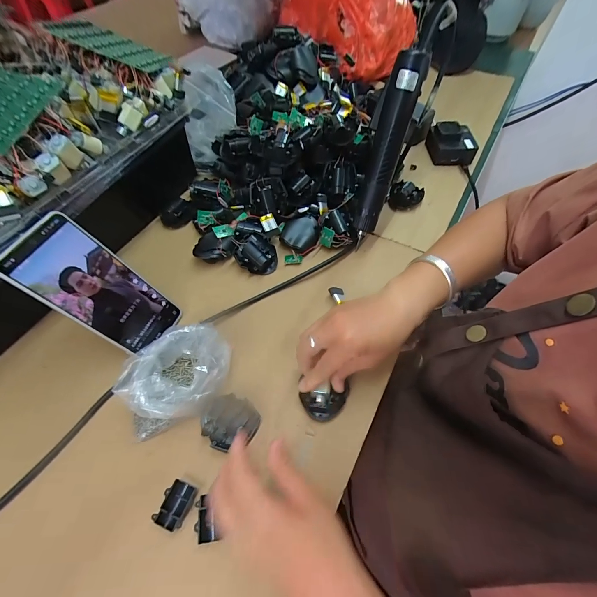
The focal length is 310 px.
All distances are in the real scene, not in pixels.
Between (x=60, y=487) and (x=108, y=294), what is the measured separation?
19.7cm

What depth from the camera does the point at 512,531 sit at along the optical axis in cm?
18.9

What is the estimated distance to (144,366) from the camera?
0.333m

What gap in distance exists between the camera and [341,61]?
682mm

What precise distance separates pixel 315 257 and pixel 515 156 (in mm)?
775

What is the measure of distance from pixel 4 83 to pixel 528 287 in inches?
20.59

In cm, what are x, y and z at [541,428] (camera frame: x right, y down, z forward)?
(17.5, 9.4, 20.9)

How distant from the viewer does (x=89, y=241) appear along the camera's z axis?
1.066 ft

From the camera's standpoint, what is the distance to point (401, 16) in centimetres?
73.8

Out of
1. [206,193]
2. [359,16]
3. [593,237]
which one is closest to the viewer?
[593,237]

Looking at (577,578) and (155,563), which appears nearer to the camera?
(577,578)

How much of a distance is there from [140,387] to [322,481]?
0.206 meters

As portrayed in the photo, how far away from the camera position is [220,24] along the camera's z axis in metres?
0.827

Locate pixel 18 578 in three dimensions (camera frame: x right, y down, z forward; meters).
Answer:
(-0.246, 0.248, 0.267)

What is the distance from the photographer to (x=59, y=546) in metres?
0.280

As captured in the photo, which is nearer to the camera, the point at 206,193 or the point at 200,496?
the point at 200,496

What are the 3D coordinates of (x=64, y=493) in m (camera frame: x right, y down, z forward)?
(-0.230, 0.193, 0.302)

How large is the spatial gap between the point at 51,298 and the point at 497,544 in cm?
41.4

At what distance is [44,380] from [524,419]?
502 mm

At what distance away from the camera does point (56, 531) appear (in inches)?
11.24

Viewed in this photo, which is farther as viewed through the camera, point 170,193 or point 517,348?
point 170,193

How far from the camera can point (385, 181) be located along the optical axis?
0.392 metres

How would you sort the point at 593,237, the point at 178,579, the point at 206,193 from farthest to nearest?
1. the point at 206,193
2. the point at 178,579
3. the point at 593,237
